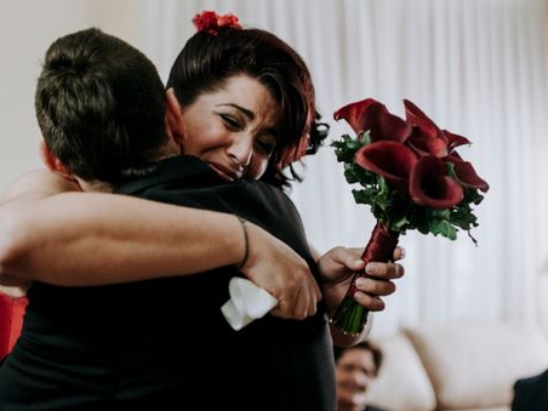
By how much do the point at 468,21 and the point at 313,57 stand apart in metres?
1.17

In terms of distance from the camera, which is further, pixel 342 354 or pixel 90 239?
pixel 342 354

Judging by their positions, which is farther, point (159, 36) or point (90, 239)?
point (159, 36)

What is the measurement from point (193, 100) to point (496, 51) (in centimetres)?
356

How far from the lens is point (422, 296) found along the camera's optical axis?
4.33 m

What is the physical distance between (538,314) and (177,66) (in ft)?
12.8

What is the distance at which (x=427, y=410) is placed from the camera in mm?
3745

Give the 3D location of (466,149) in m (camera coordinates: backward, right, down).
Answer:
(-4.43, 1.14, -0.33)

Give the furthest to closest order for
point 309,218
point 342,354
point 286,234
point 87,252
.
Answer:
point 309,218, point 342,354, point 286,234, point 87,252

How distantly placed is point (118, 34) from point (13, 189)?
272 cm

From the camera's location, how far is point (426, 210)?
0.98m

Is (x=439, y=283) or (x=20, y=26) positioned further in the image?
(x=439, y=283)

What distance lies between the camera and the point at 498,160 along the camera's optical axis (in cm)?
465

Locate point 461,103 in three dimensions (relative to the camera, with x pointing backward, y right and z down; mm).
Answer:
(-4498, 1125, -613)

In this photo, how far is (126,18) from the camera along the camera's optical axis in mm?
3591

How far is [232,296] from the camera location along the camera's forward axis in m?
0.86

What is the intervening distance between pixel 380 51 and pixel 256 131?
2.91m

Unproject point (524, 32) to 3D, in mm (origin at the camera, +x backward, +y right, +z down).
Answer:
(-4785, 1597, -1108)

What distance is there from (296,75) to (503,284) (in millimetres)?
3502

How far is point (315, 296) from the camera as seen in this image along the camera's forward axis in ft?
3.23

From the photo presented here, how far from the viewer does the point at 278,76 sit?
4.86 ft

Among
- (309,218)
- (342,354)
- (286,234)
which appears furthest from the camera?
(309,218)

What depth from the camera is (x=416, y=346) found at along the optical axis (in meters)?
3.96
